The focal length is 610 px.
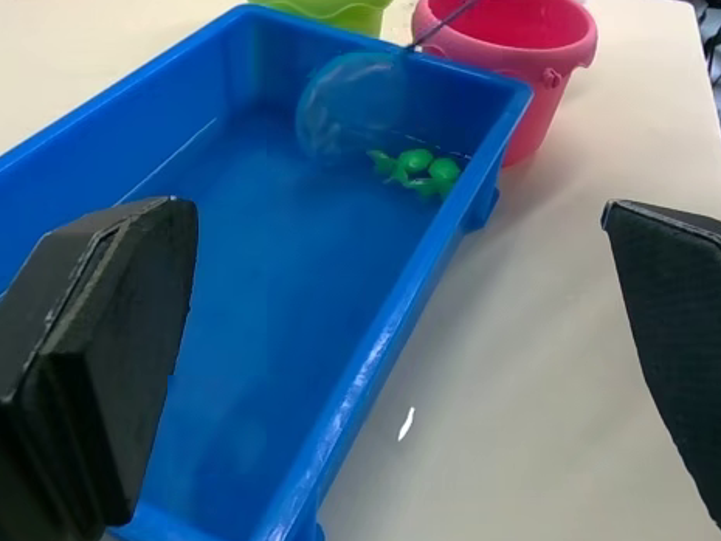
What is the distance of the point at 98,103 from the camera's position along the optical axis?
26.5 centimetres

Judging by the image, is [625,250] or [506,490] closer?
[625,250]

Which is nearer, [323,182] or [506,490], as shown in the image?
[506,490]

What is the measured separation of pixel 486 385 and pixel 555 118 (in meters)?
0.230

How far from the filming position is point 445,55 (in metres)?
0.309

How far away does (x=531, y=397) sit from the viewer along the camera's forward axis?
0.812 feet

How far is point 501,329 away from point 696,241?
0.209m

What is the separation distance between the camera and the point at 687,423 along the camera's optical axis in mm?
74

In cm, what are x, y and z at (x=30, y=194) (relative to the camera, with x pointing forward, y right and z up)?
(24.4, -13.4, 3.1)

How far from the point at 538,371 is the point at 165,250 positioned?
21.3cm

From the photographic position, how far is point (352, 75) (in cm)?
32.3

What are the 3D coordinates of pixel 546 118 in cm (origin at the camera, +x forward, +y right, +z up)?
(33.7, 10.4, 8.5)

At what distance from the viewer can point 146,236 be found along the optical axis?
6.7cm

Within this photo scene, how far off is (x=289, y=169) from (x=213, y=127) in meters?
0.054

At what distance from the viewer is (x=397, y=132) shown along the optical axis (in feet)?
1.109

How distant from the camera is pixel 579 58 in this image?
292 millimetres

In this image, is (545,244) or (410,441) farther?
(545,244)

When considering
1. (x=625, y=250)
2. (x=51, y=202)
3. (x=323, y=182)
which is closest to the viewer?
(x=625, y=250)

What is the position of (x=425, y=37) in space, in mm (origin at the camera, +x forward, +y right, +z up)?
(312, 33, 122)

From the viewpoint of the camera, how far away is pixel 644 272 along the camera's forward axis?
0.081 m

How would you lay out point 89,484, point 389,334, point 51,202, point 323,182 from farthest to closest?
point 323,182 > point 51,202 > point 389,334 > point 89,484

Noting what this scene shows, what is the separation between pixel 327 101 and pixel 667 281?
278 mm
